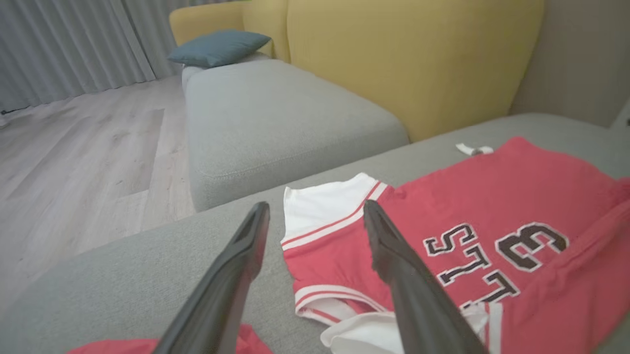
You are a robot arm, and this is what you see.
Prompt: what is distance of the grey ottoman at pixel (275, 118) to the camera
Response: 62.3 cm.

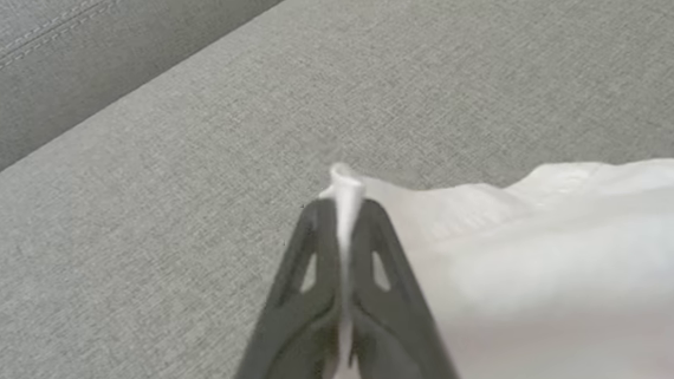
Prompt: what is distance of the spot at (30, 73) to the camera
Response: 35.5 cm.

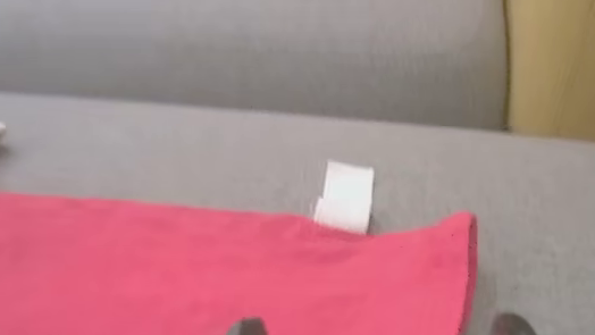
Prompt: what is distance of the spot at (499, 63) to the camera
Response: 51.9 cm.

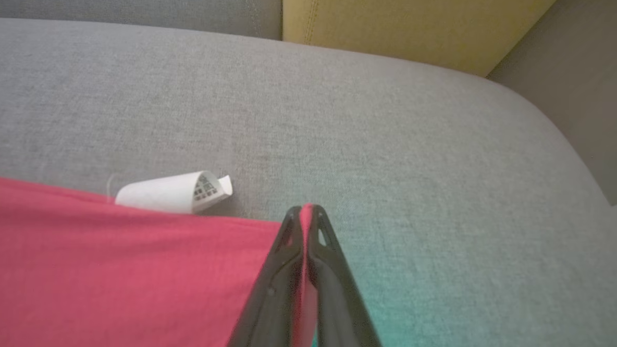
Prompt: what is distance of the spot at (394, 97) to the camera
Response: 20.6 cm.

